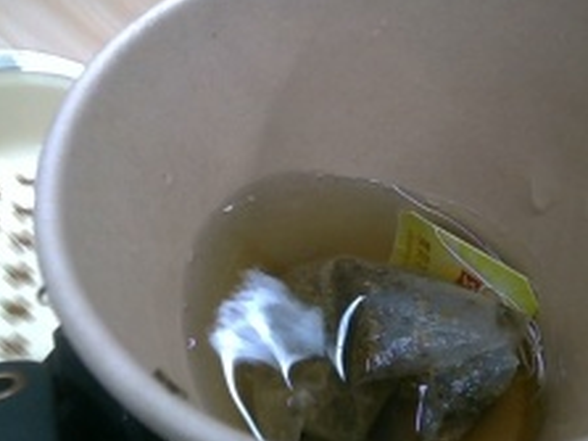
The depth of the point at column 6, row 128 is 18.2 cm.
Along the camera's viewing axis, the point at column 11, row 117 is 18.2 cm out.
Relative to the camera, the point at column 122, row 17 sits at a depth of 38.7 cm.
